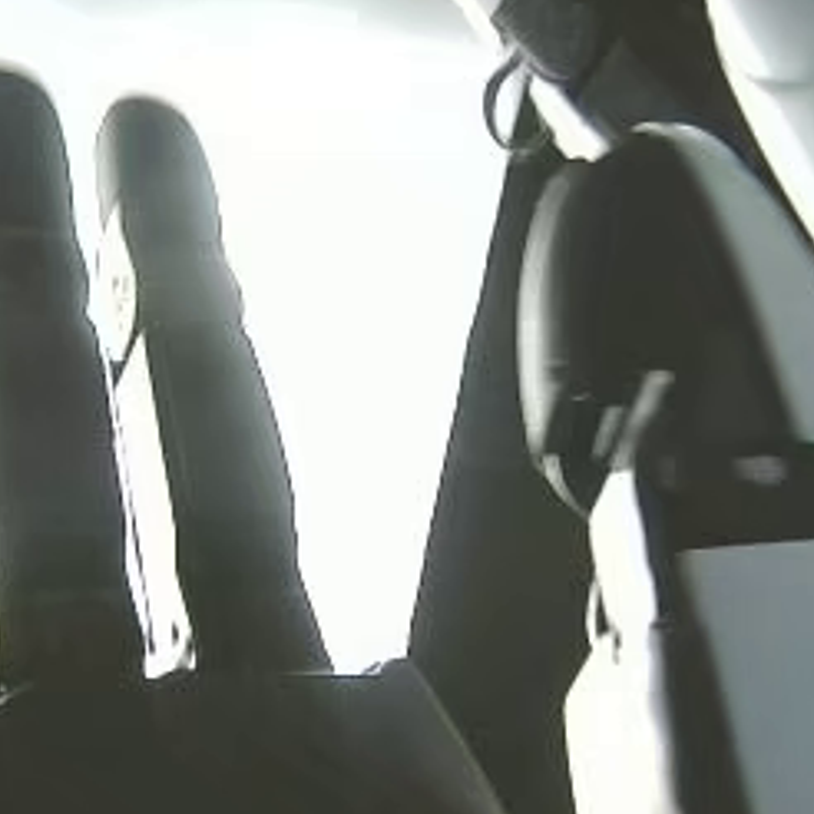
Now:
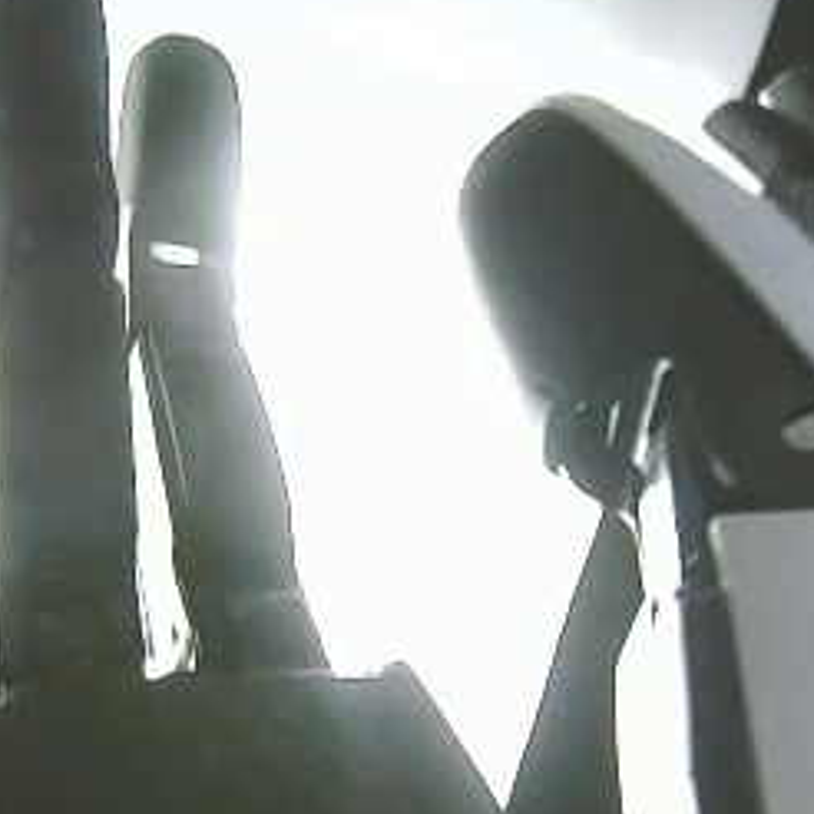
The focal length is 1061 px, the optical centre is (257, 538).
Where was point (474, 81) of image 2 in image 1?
[216, 57]
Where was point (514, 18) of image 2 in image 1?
out of view
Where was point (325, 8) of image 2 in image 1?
out of view
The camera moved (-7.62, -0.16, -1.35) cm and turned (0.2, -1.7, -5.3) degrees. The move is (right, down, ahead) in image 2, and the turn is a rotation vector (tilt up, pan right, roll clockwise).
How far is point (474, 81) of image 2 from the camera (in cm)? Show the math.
Same point in image 1: (216, 57)
Lens distortion: small
With the camera's turn undone = (216, 57) rotated by (-0.2, 1.7, 5.3) degrees = (292, 61)
Shift in x = 292 - 474 = -182 px
Pixels from centre = 292 - 257 = 35 px
Depth = (focal length * move right - pixels from centre * move ahead) / shift = (1061 * (-7.62) - 35 * (-1.35)) / (-182) = (-8084.82 - (-47.25)) / (-182) = -8037.57 / (-182) = 44.2 cm
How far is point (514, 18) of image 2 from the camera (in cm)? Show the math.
Same point in image 1: out of view, so can't triangulate
Depth ≈ 43.1 cm
